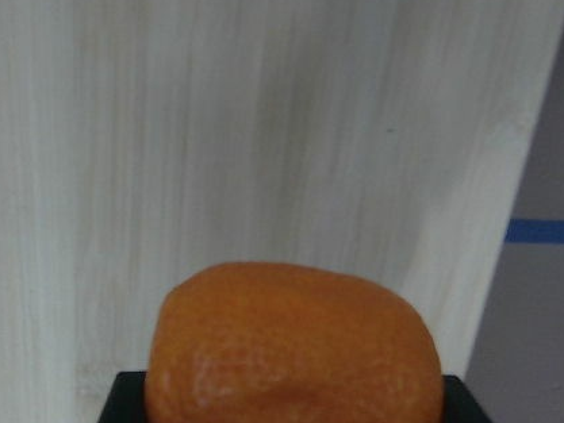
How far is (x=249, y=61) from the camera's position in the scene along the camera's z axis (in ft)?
0.615

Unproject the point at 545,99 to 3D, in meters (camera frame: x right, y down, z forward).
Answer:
(0.087, -0.037, 0.215)

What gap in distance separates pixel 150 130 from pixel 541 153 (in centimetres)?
13.4

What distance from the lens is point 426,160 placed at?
208mm

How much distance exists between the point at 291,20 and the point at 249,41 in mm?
14

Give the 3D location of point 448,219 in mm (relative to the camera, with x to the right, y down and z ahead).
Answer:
(56, 3, 219)

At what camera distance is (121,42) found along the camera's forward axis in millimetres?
180

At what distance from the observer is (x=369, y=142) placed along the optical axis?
0.203 meters

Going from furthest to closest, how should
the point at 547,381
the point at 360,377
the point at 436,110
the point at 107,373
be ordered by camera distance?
the point at 547,381 > the point at 107,373 > the point at 436,110 > the point at 360,377

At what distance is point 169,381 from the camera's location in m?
0.138

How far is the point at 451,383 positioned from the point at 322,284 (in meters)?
0.037

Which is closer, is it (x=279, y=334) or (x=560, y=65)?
(x=279, y=334)

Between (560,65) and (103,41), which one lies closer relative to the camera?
(103,41)

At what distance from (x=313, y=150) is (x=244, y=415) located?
93mm

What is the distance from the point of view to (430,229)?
0.719ft

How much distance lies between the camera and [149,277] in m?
0.212

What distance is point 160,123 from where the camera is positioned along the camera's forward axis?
19.1 centimetres

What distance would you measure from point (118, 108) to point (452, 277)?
0.130m

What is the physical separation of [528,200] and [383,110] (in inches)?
2.74

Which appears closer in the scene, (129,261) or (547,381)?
(129,261)

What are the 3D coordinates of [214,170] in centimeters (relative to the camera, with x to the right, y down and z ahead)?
(-2.2, -1.3, 20.0)

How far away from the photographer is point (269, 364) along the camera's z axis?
0.137 m

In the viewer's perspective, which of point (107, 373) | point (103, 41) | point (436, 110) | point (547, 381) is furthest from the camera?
point (547, 381)
